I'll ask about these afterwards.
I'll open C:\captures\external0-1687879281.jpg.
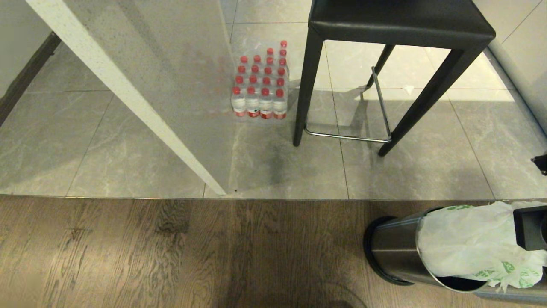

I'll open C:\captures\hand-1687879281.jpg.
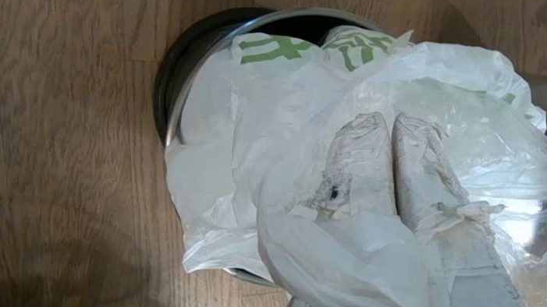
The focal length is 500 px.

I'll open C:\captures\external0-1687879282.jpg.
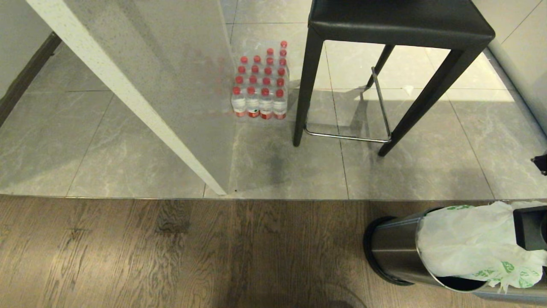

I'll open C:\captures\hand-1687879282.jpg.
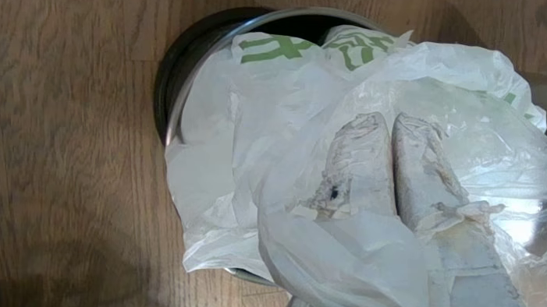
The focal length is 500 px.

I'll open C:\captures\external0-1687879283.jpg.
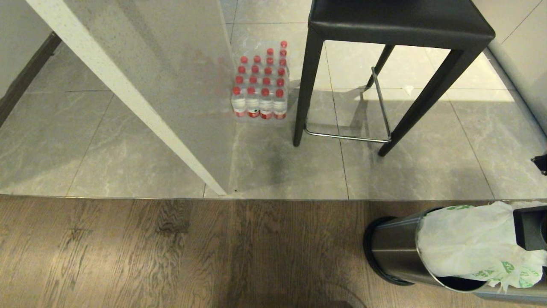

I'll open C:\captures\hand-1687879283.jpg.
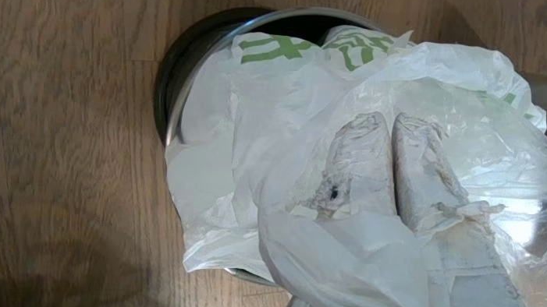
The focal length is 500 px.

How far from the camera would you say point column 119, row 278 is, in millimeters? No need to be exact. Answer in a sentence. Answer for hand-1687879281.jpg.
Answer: The camera sees point column 119, row 278 at a depth of 663 mm.
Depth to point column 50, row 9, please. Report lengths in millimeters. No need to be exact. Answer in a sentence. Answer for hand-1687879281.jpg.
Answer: The camera is separated from point column 50, row 9 by 601 mm.
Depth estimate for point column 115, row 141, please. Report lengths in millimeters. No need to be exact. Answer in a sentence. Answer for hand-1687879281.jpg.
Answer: Measured from the camera, point column 115, row 141 is 635 mm away.
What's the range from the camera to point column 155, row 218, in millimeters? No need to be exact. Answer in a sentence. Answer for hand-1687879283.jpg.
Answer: The depth of point column 155, row 218 is 658 mm.
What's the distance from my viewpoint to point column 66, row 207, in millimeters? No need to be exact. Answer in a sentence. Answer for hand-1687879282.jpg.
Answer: The estimated depth of point column 66, row 207 from the camera is 636 mm.
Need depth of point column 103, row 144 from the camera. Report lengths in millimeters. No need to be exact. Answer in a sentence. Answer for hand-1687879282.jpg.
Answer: As far as I can tell, point column 103, row 144 is 632 mm from the camera.
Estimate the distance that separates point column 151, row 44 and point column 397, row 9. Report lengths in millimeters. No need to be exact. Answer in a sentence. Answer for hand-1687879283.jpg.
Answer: A straight line from point column 151, row 44 to point column 397, row 9 would be 322 mm long.
